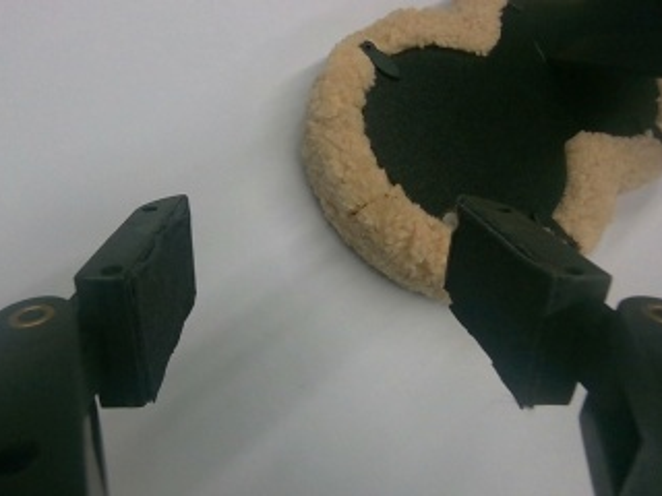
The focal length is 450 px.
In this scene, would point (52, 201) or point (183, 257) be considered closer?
point (183, 257)

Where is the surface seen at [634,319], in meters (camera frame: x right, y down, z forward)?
(0.047, 0.011, 0.073)

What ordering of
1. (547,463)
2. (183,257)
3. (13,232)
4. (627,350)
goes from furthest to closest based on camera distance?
(547,463)
(13,232)
(183,257)
(627,350)

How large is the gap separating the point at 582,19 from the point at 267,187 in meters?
0.17

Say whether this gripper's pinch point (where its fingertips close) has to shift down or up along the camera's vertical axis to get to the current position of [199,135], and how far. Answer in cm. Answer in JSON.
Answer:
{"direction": "up", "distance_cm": 4.2}

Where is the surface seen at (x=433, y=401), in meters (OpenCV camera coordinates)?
(0.037, 0.057, 0.169)

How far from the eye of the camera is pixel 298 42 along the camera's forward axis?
0.702ft

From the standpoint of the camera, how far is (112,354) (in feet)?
0.24

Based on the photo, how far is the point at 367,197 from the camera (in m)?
0.16

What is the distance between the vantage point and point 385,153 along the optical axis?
17.2cm

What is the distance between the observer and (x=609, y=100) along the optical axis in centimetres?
21.9

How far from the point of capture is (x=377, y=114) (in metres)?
0.18

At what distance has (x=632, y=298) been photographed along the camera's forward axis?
78 millimetres

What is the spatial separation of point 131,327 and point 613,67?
21.9cm

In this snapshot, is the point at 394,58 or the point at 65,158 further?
the point at 394,58

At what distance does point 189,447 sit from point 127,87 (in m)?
0.14

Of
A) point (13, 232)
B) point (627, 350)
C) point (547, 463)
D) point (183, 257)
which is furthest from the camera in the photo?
point (547, 463)

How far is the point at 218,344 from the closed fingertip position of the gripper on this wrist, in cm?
6.9

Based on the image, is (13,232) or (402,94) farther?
(402,94)

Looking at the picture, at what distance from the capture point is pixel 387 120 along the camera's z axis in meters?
0.18

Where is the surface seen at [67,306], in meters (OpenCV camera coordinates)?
(-0.044, 0.010, 0.072)

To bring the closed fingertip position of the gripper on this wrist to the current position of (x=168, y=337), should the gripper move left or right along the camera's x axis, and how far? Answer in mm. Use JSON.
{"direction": "left", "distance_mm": 28}

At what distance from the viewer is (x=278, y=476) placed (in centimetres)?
14.4

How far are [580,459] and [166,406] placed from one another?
15.6cm

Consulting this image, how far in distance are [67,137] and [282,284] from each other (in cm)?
10.0

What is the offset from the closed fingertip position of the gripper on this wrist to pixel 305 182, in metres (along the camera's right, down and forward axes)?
(-0.007, -0.022, 0.079)

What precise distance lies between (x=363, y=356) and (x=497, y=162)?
95 millimetres
